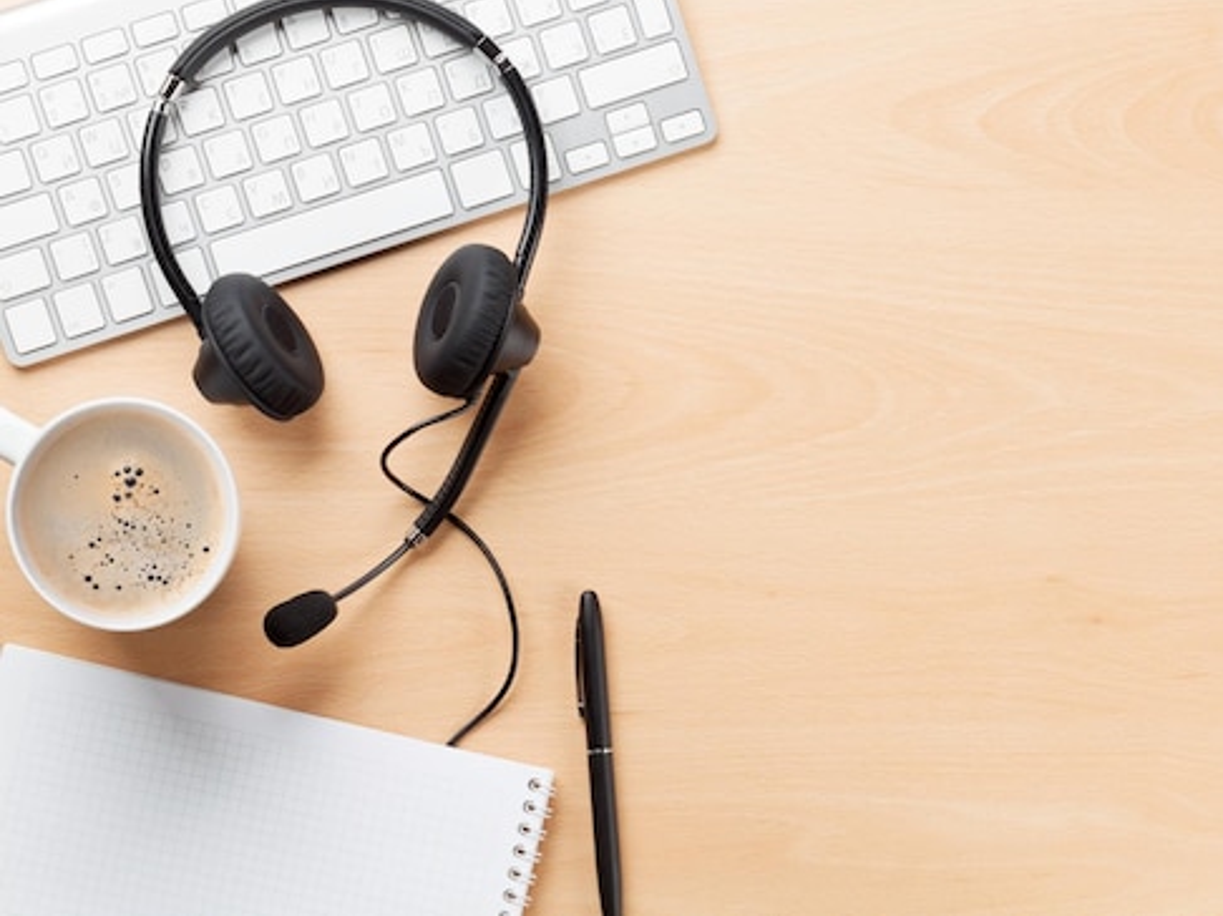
Question: Estimate the camera's range to the black cable located at (x=479, y=547).
Options: 202 mm | 952 mm | 438 mm | 93 mm
Answer: 952 mm

Question: From where this photo was taken, how far away is the black headset located at (x=444, y=320)?
Options: 1416 mm | 917 mm | 3375 mm | 2186 mm
Answer: 917 mm

Question: Give me the depth of the spacebar key located at (x=335, y=227).
Options: 1802 mm | 944 mm
Answer: 944 mm

